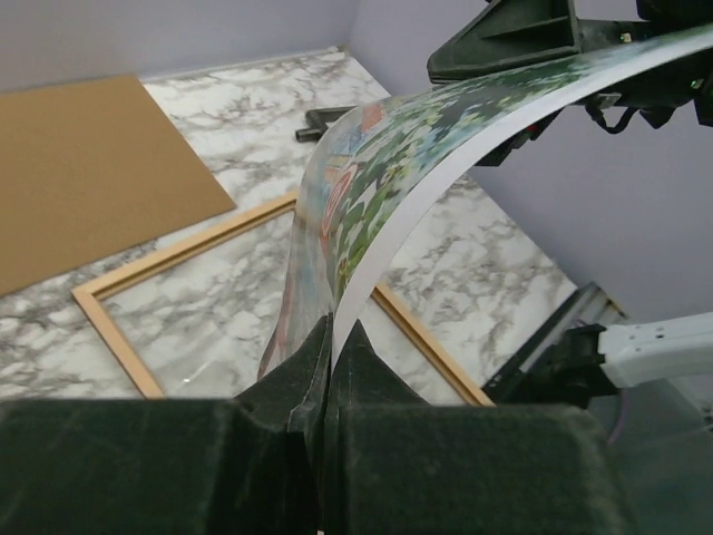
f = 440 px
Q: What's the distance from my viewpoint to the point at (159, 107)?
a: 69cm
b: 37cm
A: a
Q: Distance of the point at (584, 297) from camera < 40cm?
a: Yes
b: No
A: b
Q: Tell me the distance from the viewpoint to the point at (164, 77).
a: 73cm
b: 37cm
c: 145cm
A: a
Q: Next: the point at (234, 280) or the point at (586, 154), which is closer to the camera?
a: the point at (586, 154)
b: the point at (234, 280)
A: b
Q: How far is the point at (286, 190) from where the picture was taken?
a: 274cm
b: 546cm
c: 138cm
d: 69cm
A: d
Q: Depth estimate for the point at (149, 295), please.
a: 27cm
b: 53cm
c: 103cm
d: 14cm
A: b
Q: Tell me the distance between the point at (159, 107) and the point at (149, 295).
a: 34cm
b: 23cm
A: a
